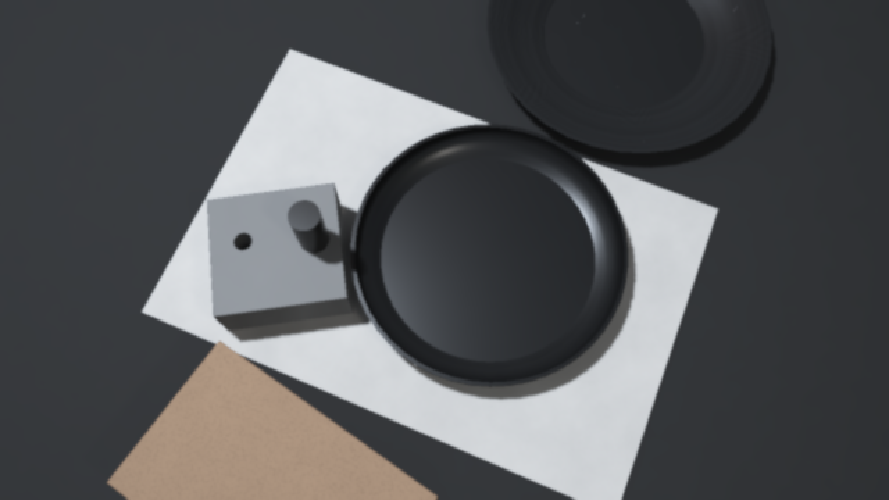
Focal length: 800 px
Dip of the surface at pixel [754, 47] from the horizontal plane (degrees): 23
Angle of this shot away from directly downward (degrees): 19
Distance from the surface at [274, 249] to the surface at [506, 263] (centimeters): 18.6
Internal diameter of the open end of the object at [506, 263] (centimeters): 21.6
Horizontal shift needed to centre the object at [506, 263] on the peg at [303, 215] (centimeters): 13.7
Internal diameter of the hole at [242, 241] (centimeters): 1.5
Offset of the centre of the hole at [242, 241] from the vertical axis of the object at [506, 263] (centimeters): 19.2
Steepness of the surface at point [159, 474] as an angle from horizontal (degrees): 0
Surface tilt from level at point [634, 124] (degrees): 21
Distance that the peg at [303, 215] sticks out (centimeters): 4.9
